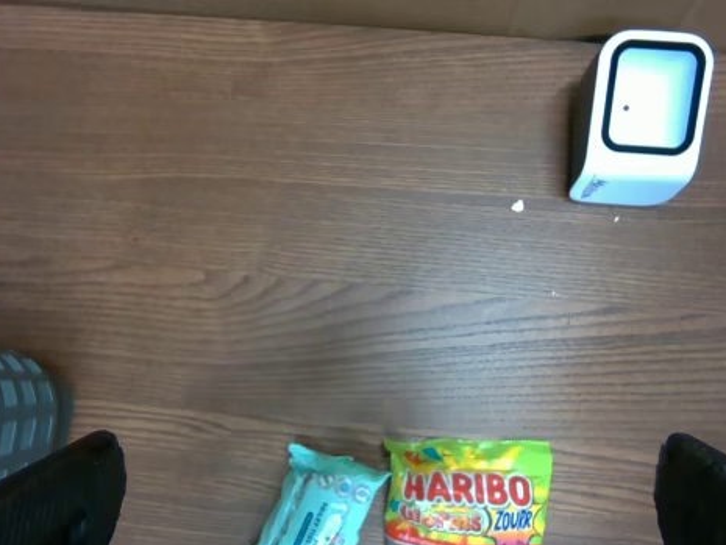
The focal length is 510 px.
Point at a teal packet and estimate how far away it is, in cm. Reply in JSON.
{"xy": [313, 525], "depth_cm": 38.9}
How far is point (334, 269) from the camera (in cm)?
45.8
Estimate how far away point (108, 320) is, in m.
0.45
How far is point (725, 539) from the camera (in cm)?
7.1
